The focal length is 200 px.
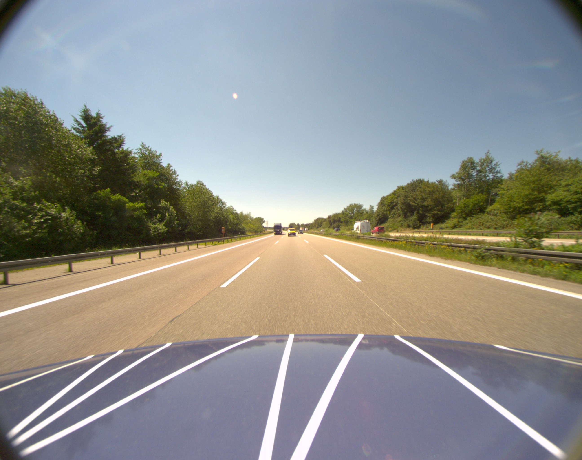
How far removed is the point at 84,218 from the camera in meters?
17.5

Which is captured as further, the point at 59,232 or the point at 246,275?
the point at 59,232

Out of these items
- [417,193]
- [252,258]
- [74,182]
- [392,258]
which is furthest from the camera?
[417,193]

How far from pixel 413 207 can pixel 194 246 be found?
51509mm

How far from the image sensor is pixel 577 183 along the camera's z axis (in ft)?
74.2

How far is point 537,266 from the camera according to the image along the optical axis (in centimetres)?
681

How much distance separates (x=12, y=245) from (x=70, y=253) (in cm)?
387

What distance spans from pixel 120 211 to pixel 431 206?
176ft

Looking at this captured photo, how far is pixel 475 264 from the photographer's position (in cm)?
799

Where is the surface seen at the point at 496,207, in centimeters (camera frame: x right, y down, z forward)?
(3264, -397, 3262)

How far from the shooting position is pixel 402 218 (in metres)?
56.4

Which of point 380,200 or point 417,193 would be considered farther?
point 380,200

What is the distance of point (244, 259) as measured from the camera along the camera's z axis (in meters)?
12.0

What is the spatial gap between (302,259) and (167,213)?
21640 millimetres

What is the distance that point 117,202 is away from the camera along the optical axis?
18050 mm

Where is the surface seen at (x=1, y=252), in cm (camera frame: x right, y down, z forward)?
(-1432, 98, 1007)

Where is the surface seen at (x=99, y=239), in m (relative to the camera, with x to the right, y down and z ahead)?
(-17.73, 0.72, 18.82)

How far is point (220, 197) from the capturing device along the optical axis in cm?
4416

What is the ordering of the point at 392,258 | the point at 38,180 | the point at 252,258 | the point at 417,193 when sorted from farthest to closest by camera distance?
the point at 417,193 > the point at 38,180 > the point at 252,258 > the point at 392,258

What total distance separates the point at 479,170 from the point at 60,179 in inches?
2373

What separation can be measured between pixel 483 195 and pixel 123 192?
176ft

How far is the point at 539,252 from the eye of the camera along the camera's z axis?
22.1 feet

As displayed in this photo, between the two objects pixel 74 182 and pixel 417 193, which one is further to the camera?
pixel 417 193
